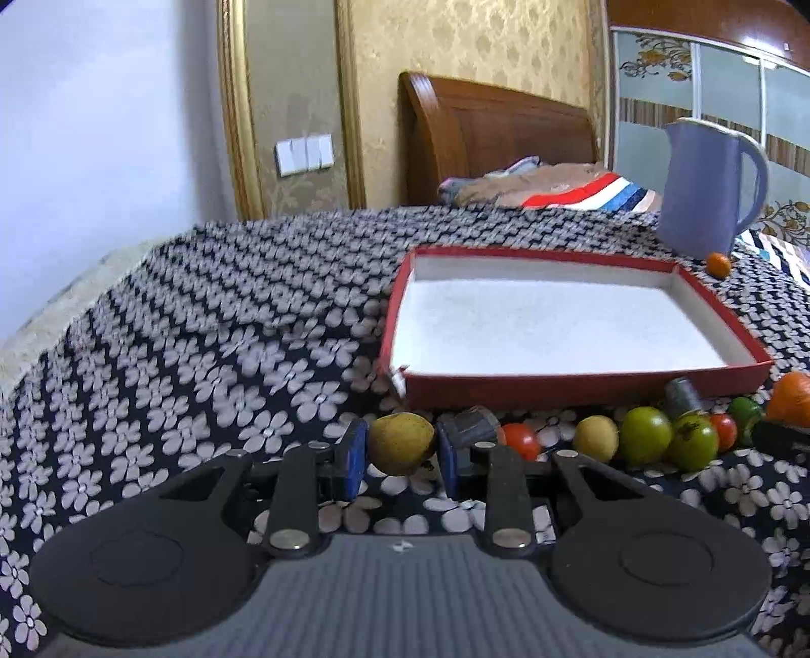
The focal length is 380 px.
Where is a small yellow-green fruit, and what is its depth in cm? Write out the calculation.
Pixel: (401, 443)
Edges: (401, 412), (401, 476)
Span in the image = 476 − 412 = 64 px
Actual span ≈ 2.5 cm
Distance = focal length × actual span ÷ span in the image = 380 × 2.5 ÷ 64 = 14.8 cm
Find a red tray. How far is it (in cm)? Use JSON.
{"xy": [582, 393], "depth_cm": 21.8}
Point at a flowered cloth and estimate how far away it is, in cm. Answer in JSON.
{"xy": [177, 365], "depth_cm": 29.2}
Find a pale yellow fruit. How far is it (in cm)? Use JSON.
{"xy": [596, 438], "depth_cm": 19.0}
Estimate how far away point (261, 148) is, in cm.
84.8
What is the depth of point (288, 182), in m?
0.941
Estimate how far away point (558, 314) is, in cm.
32.6
